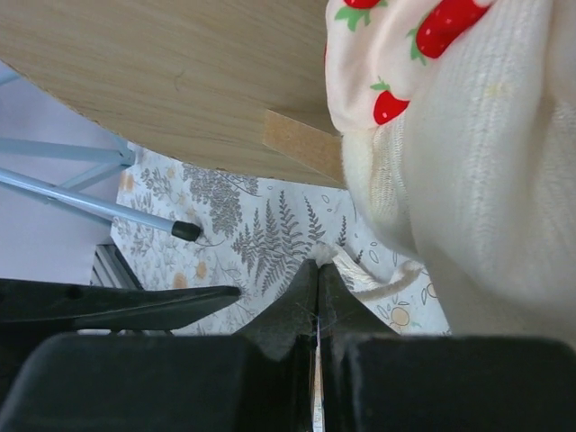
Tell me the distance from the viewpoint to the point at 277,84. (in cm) 13.7
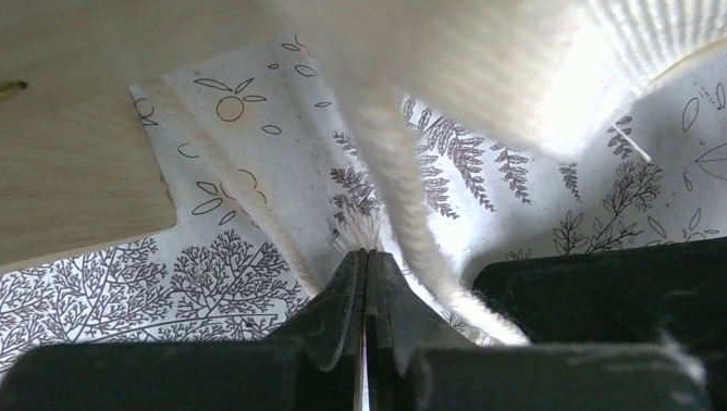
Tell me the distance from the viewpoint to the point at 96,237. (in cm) 9.9
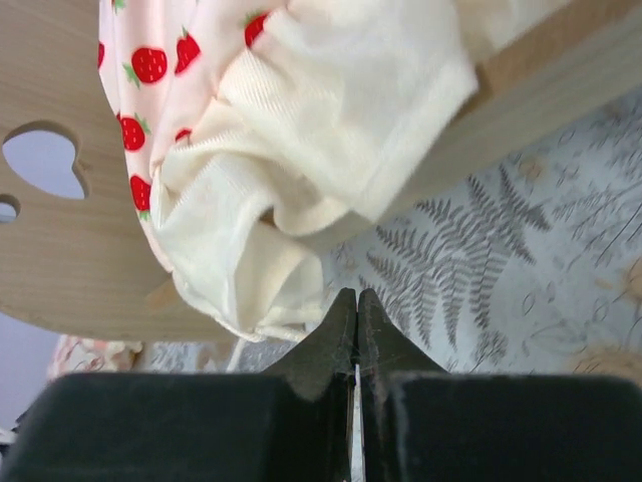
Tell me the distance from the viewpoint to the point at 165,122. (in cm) 17.7
